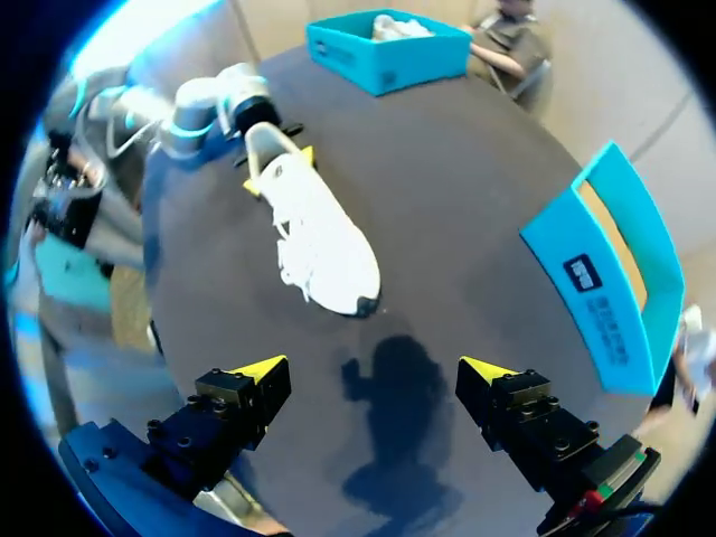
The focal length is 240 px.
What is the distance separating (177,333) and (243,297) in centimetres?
17.5

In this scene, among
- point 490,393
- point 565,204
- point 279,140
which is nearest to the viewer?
point 490,393

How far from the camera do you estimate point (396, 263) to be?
32.0 cm

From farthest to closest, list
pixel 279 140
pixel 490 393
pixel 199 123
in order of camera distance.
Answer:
pixel 199 123
pixel 279 140
pixel 490 393

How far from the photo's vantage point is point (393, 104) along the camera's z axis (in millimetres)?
403

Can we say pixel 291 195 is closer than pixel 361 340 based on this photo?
Yes

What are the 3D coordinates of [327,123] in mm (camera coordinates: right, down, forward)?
(-94, -303, 395)

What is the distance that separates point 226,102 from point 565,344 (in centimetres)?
75.7

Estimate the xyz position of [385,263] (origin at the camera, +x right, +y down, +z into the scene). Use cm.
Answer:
(1.5, -1.6, 32.0)

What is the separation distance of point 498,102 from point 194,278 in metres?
0.769

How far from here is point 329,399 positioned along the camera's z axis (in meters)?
0.280

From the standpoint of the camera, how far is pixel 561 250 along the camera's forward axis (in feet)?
0.830

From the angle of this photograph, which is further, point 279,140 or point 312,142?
point 312,142

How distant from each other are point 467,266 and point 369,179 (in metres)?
0.201

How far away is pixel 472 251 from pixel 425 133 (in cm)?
24.1

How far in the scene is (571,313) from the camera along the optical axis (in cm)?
28.4

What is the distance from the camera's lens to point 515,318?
29.3 centimetres

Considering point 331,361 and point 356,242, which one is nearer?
point 356,242

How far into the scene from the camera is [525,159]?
36.0 centimetres

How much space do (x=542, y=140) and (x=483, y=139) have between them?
17.8 cm

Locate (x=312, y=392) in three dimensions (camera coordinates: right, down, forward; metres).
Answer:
(-0.083, 0.158, 0.283)

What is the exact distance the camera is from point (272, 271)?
325 mm

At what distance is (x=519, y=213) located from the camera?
1.085 ft
